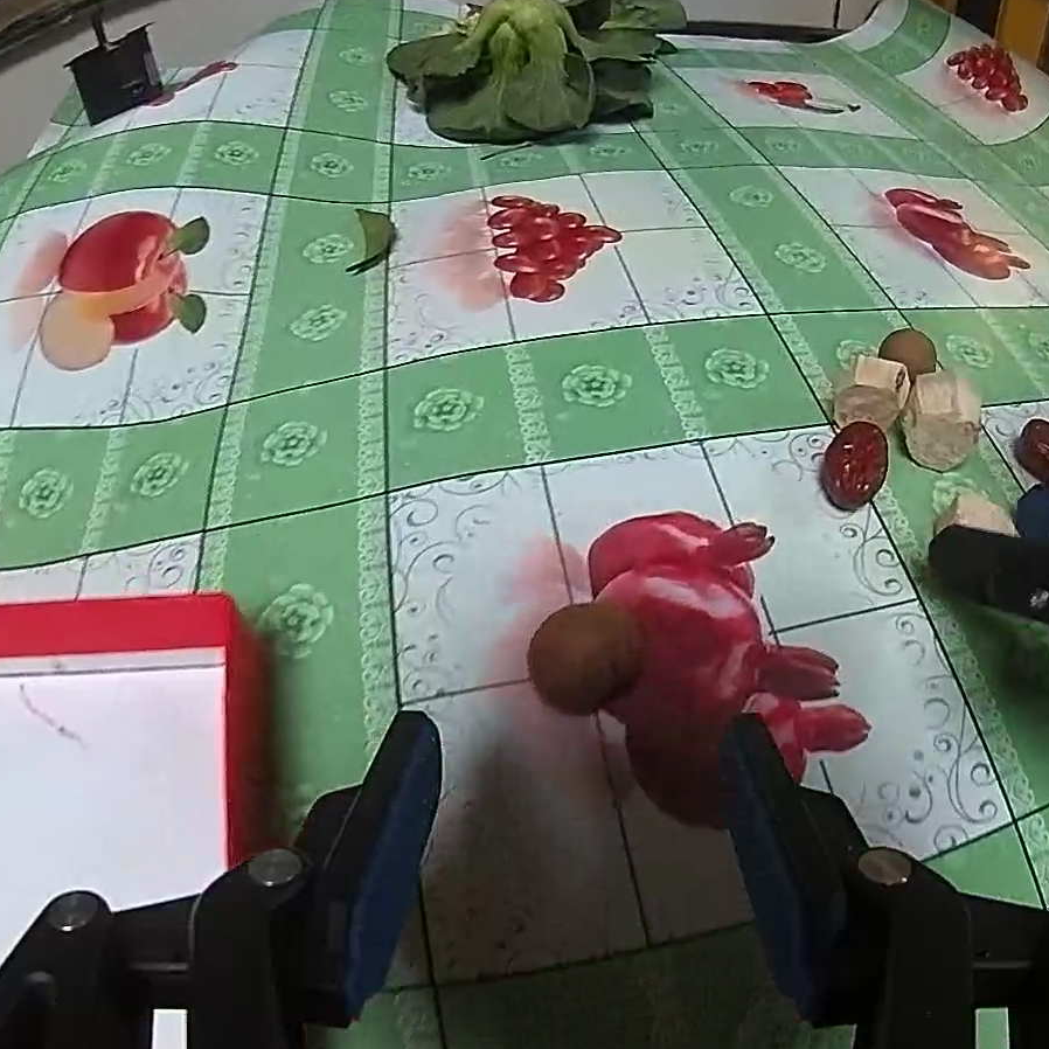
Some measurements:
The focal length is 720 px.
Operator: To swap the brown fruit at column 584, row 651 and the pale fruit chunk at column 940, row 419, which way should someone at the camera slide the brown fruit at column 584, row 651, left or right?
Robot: right
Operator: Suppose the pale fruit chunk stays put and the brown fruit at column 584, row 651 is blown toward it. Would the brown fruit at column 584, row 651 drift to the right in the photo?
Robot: yes
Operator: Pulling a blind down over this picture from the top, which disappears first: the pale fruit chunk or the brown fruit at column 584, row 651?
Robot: the pale fruit chunk
